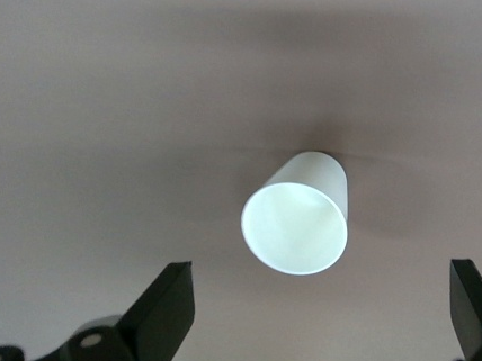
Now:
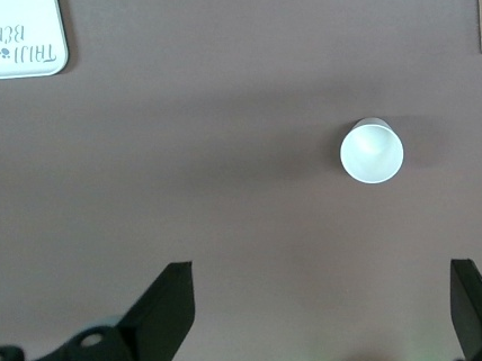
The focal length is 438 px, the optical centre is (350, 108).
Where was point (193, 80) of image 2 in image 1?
[49, 47]
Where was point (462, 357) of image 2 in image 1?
on the gripper
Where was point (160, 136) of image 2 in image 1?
[0, 123]
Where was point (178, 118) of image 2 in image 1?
[27, 101]
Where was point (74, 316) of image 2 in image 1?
out of view
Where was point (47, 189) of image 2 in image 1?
out of view
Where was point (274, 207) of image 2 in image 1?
[161, 251]
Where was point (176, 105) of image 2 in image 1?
[23, 80]
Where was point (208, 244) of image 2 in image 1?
[68, 281]
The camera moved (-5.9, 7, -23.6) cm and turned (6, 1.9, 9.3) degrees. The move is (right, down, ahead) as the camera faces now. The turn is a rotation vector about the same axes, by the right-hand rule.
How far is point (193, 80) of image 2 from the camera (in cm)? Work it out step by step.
Same point in image 1: (49, 47)
Lens distortion: small
Corrected for the turn = (49, 47) rotated by (-6, -1.9, -9.3) degrees = (26, 144)
Disparity in x = 26 − 193 = -167 px
Pixels from centre = 26 − 350 = -324 px
Depth = (focal length × move right − pixels from centre × move ahead) ÷ disparity = (438 × (-5.9) − (-324) × (-23.6)) ÷ (-167) = (-2584.2 − 7646.4) ÷ (-167) = -10230.6 ÷ (-167) = 61.3 cm
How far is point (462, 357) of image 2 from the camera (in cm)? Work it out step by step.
Same point in image 1: it moves with the camera, so can't triangulate
Estimated depth ≈ 67.4 cm
